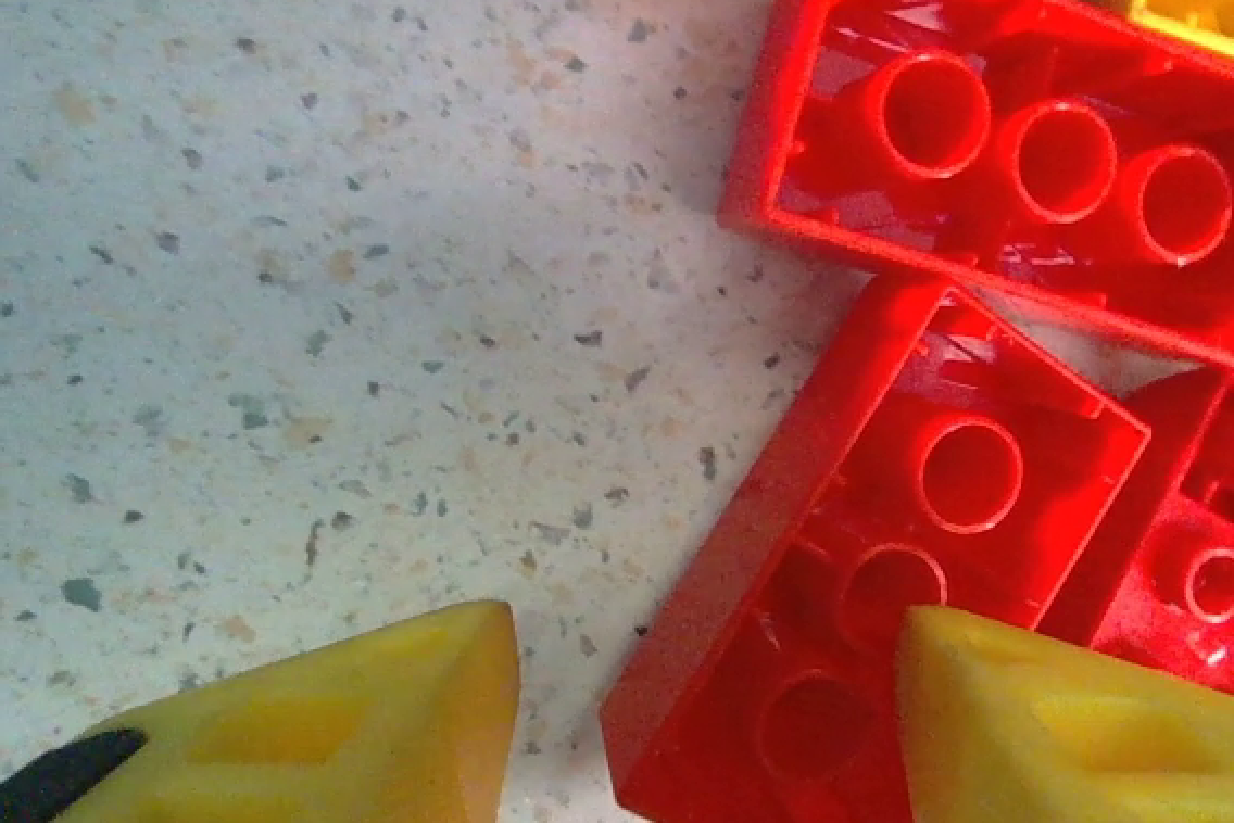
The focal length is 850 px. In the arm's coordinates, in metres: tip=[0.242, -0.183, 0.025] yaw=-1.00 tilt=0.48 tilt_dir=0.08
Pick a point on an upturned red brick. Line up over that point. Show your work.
Upturned red brick: pixel (887, 559)
Going straight down, the gripper lands at: (702, 650)
Error right in the picture: about 0.019 m
Error up in the picture: about 0.011 m
Picture right, in the arm's axes = (cos(yaw), sin(yaw)) = (cos(-1.00), sin(-1.00)) = (0.540, -0.841)
Picture up, in the arm's axes = (-sin(yaw), cos(yaw)) = (0.841, 0.540)
Move = error right * picture right + error up * picture up = 0.019 * (0.540, -0.841) + 0.011 * (0.841, 0.540) = (0.020, -0.010) m
New position = tip + move = (0.242, -0.183) + (0.020, -0.010) = (0.262, -0.193) m
Length of the move = sqrt(0.020^2 + (-0.010)^2) = 0.022 m
Lined up before the move (within 0.02 m)? 0.022 >= 0.02, so no
